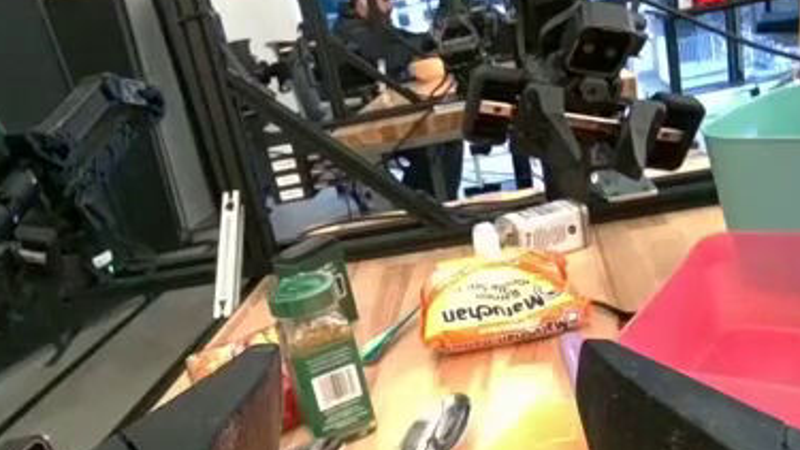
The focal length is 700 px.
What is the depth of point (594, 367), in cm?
10.0
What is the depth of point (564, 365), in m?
0.48
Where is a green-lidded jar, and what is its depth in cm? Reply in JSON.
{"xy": [318, 342], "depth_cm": 42.3}
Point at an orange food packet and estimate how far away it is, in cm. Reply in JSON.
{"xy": [502, 299], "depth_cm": 52.8}
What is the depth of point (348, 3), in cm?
284.3
